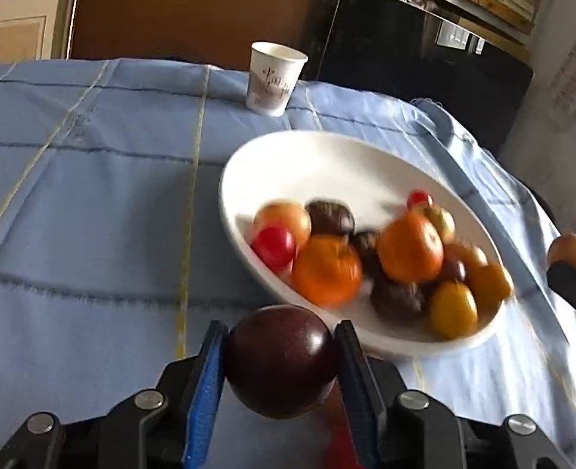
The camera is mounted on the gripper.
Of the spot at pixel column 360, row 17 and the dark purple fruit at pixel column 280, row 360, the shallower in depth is the dark purple fruit at pixel column 280, row 360.
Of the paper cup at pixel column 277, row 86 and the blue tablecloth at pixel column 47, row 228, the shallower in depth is the blue tablecloth.
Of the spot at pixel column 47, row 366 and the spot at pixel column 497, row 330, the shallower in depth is the spot at pixel column 47, row 366.
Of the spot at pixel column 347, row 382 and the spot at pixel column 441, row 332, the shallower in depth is the spot at pixel column 347, row 382.
